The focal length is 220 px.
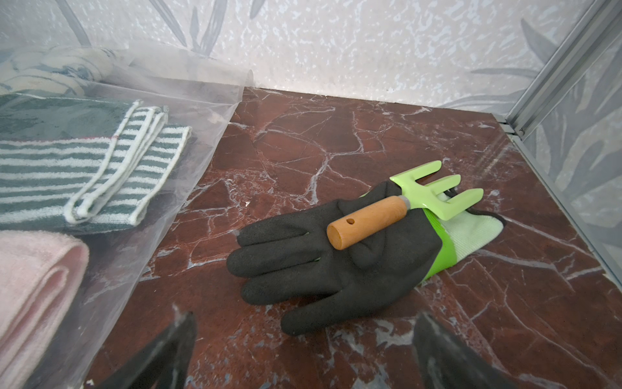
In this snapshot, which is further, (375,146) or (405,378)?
(375,146)

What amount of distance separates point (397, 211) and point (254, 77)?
13.94 inches

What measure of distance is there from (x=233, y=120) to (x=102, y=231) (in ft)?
0.660

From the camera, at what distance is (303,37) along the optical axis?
0.362m

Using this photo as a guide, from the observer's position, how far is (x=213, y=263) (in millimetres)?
192

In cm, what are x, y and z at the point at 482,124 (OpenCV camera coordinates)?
(28.0, -10.4, 34.2)

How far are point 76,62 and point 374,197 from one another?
511mm

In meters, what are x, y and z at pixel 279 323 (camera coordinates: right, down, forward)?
(-0.019, 0.090, 0.165)

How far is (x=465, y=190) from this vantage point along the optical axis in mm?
256

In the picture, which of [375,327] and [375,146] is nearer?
[375,327]

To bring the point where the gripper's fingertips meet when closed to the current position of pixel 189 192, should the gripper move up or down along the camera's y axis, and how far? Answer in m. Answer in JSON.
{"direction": "up", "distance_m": 0.054}

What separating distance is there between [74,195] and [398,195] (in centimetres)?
29.6

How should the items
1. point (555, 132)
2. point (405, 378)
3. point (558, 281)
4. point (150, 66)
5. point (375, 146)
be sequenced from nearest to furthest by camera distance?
point (405, 378) < point (558, 281) < point (375, 146) < point (555, 132) < point (150, 66)

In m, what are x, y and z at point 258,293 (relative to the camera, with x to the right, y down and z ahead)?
(-0.034, 0.066, 0.160)

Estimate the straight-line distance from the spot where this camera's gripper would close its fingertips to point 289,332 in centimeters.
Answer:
6.6

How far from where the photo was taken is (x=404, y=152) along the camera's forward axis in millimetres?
294

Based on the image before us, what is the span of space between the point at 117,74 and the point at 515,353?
0.642 meters

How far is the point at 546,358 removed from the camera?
0.157 m

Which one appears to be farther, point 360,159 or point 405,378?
point 360,159

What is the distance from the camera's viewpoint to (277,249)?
0.582 ft

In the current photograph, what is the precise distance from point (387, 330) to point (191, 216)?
0.655 ft

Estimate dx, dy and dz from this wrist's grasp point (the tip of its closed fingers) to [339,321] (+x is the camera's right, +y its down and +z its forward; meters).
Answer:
(0.024, 0.033, 0.060)

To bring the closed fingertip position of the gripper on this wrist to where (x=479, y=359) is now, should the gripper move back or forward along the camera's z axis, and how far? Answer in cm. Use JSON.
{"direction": "back", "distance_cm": 2.8}

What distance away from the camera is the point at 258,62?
0.396 m

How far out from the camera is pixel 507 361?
0.155 m

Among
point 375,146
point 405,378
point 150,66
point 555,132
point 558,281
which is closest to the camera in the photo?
point 405,378

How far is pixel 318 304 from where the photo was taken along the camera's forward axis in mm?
157
